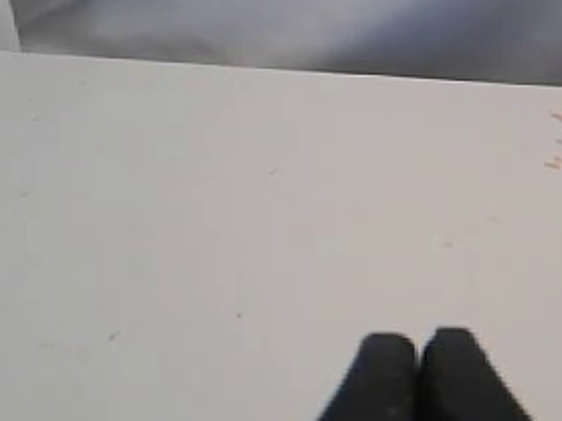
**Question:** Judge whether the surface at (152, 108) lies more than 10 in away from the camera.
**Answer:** Yes

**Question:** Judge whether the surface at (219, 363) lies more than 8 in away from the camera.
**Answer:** Yes

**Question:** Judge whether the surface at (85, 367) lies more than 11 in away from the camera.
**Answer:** Yes

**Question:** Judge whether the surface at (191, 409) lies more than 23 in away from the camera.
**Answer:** No

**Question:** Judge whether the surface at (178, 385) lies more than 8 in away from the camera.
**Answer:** Yes

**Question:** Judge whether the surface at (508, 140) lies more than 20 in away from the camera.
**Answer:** Yes

